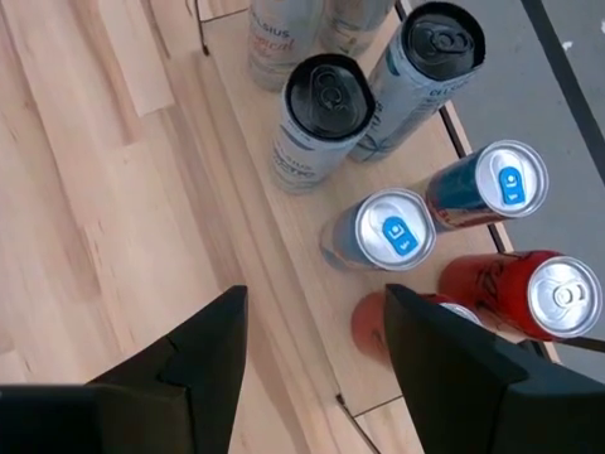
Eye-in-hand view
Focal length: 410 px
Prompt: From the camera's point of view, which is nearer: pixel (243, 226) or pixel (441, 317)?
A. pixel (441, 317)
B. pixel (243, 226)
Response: A.

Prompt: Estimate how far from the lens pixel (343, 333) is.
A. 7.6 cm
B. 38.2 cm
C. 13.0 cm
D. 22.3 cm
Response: B.

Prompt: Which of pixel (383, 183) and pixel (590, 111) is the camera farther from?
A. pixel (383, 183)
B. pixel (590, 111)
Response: B.

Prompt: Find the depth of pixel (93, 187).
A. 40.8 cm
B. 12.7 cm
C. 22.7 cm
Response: A.

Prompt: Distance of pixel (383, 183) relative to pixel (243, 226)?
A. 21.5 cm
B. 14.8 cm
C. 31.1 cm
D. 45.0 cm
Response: B.

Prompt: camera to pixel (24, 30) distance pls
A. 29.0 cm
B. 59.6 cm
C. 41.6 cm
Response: C.

